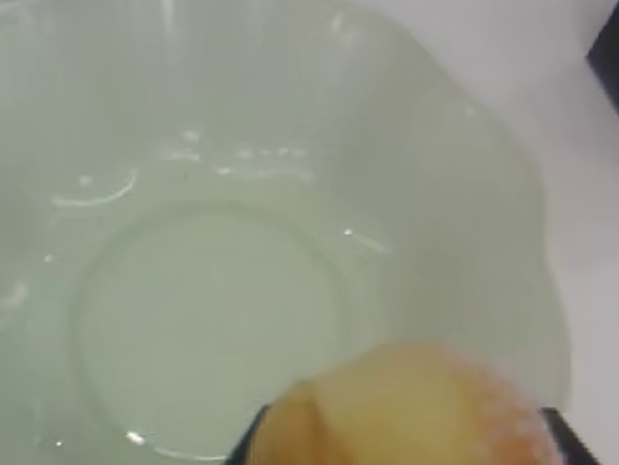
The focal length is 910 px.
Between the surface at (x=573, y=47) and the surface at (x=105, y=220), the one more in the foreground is the surface at (x=105, y=220).
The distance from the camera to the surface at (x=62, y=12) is 0.295m.
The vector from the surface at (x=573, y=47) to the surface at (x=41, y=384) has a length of 0.241m.
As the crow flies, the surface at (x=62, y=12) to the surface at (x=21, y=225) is 0.070m.
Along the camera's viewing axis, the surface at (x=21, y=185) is 0.308m out.
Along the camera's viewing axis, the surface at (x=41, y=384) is 0.299m out.
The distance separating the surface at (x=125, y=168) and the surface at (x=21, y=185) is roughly 0.034m.
